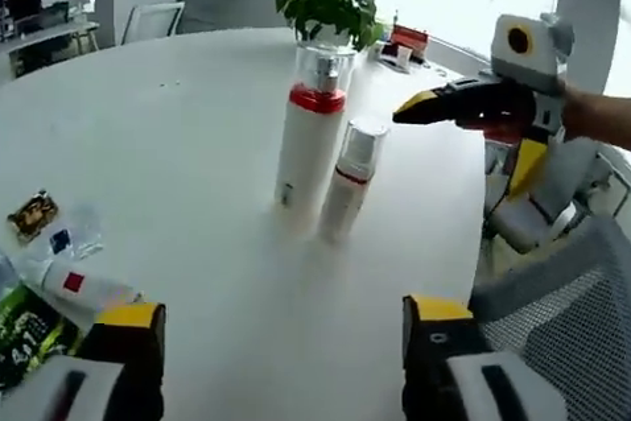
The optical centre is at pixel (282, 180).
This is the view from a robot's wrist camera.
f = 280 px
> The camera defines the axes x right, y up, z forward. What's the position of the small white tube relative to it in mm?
(-146, -80, 152)
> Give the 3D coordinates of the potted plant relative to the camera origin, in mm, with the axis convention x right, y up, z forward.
(181, 556, 780)
